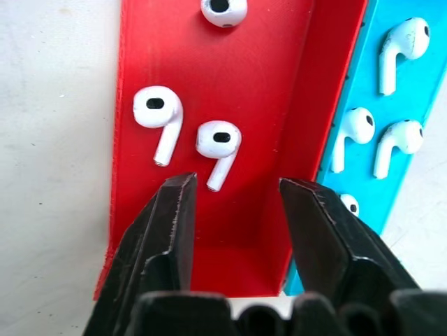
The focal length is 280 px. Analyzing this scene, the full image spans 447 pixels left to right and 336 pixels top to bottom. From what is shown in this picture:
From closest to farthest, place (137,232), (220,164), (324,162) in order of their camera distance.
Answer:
(137,232)
(324,162)
(220,164)

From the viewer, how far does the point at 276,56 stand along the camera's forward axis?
0.357ft

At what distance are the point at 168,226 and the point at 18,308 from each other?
11.2 centimetres

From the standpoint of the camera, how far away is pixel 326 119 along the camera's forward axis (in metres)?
0.091

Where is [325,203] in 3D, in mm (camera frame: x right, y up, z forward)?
(30, -11, 78)

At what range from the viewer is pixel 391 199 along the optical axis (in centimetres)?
14.6

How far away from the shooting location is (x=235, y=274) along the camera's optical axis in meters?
0.119

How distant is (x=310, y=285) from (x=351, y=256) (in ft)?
0.067

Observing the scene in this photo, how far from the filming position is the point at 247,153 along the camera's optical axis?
120 mm

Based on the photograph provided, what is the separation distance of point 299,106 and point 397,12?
0.058 m

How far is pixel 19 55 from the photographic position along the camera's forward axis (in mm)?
96

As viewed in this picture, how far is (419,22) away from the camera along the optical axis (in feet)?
0.353

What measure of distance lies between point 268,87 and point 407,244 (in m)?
0.132

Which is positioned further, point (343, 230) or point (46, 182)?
point (46, 182)

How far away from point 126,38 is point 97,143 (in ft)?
0.135

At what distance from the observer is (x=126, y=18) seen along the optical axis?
9.5 cm

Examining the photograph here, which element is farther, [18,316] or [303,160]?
[18,316]

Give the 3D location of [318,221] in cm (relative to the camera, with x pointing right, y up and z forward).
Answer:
(2.6, -1.5, 7.5)

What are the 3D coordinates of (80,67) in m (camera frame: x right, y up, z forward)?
(-0.051, 0.036, 0.101)

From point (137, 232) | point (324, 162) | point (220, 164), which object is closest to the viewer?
point (137, 232)

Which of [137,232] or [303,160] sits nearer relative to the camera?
[137,232]

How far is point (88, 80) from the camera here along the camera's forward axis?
0.336 feet

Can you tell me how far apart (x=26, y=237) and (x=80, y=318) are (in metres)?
0.050
